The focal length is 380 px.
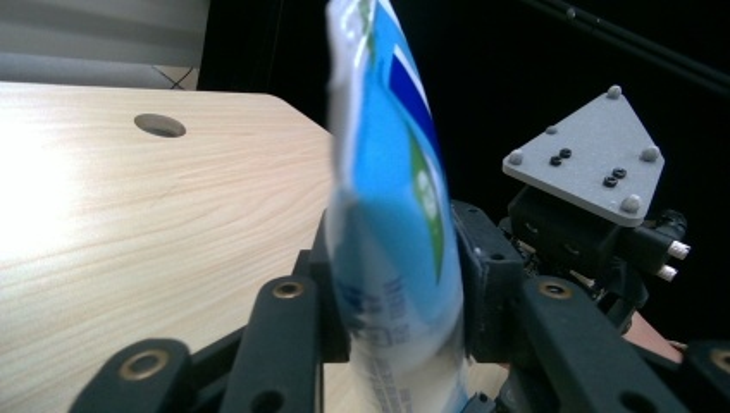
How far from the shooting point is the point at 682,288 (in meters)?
0.87

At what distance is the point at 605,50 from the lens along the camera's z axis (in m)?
0.86

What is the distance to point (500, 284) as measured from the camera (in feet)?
0.25

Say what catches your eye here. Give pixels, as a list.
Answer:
- tube (391, 233)

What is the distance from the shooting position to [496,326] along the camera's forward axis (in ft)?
0.26

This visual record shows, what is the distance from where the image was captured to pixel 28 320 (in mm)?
192

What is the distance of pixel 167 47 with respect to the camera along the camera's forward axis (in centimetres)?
159.7

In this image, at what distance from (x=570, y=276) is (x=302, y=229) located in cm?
24.2

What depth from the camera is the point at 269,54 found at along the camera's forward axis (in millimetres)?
1421

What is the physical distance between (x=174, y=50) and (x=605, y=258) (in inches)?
74.38

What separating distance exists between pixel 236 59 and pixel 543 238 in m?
1.43

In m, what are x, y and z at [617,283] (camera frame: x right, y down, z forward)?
(0.114, 0.035, 0.168)

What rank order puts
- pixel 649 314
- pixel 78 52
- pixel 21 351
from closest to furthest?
1. pixel 21 351
2. pixel 649 314
3. pixel 78 52

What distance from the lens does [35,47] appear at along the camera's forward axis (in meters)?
1.23

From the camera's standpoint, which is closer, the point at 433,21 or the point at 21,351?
the point at 21,351

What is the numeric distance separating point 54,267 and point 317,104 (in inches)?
47.90

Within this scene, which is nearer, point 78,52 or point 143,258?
point 143,258

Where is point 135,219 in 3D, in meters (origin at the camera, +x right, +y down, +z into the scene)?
(-0.173, 0.009, 0.278)
